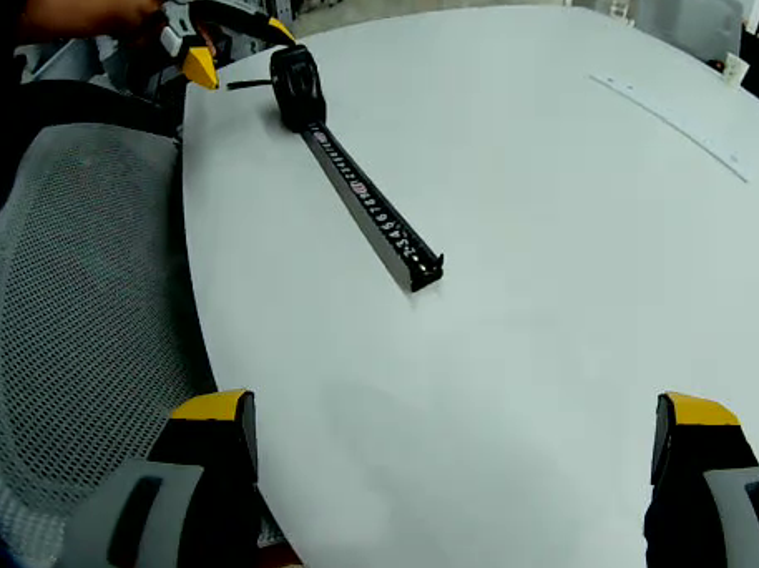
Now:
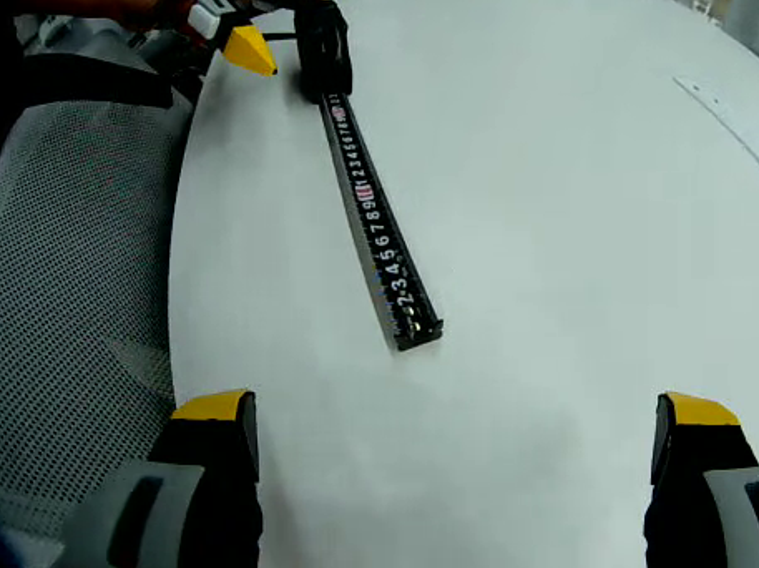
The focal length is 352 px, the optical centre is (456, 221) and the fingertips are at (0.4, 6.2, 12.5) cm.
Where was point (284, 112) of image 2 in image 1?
[270, 141]
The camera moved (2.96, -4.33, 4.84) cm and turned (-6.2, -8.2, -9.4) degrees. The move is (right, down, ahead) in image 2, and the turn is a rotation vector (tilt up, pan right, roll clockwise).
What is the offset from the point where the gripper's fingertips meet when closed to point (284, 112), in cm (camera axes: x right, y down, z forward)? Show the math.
Match in image 1: (270, 141)
Lens distortion: large, but it mostly cancels out here
Corrected for the turn = (270, 141) rotated by (6.2, 8.2, 9.4) degrees = (343, 81)
Parallax in x = 343 - 284 = 59 px
Pixels from centre = 343 - 456 = -113 px
Depth = (focal length * move right - pixels from centre * move ahead) / parallax = (352 * 2.96 - (-113) * 4.84) / 59 = (1041.92 - (-546.92)) / 59 = 1588.84 / 59 = 26.9 cm
Right of the camera ~ -14.9 cm
Down from the camera ~ -9.6 cm
From the fingertips = (right, down, depth) - fingertips = (-14.9, -9.6, 26.9) - (0.4, 6.2, 12.5) = (-15.3, -15.8, 14.4) cm
If I closed now, would that point be between the fingertips? no
